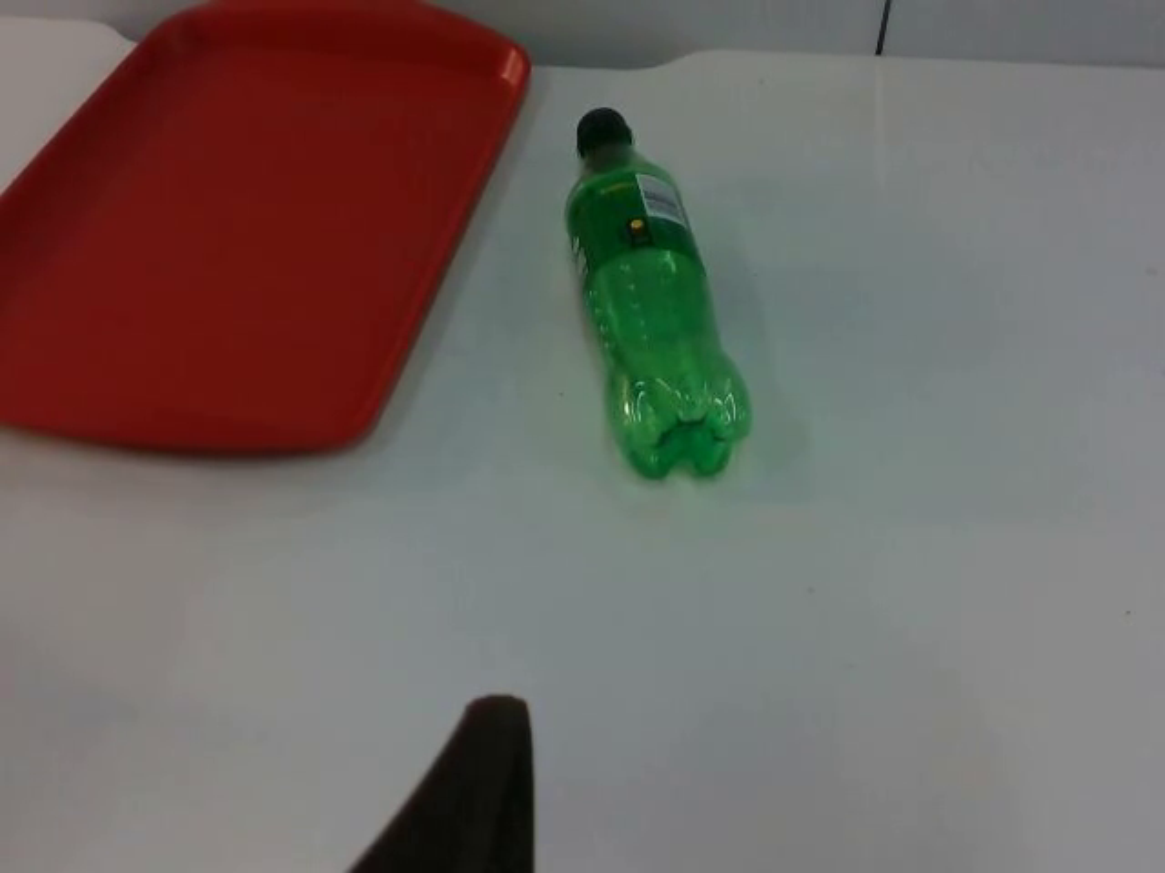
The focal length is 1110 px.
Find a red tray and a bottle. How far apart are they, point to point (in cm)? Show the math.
Red tray: pixel (228, 240), depth: about 60.5 cm
Bottle: pixel (678, 395), depth: about 46.5 cm
Offset in the image plane: about 25.0 cm
Depth offset = 60.5 - 46.5 = 14.0 cm
Straight-line distance = sqrt(offset in the image plane^2 + depth offset^2) = sqrt(25.0^2 + 14.0^2) = 28.7 cm
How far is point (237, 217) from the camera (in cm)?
61.9
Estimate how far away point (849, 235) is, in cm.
59.9
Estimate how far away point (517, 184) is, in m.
0.64
